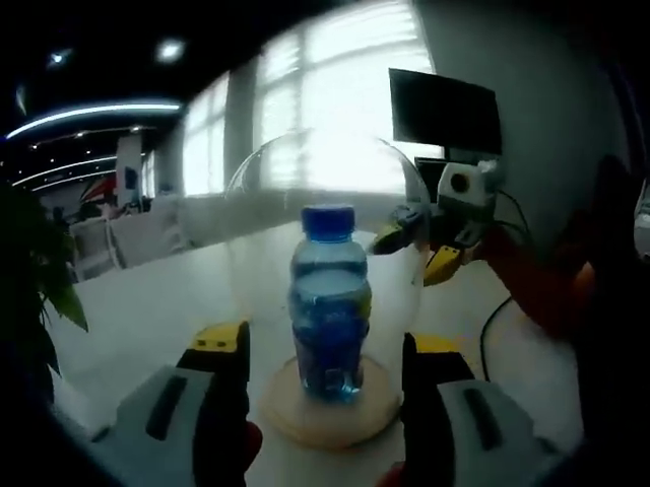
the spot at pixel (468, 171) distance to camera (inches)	9
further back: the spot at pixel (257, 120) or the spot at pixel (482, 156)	spot at pixel (257, 120)
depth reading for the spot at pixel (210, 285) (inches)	19
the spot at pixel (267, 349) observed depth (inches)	12
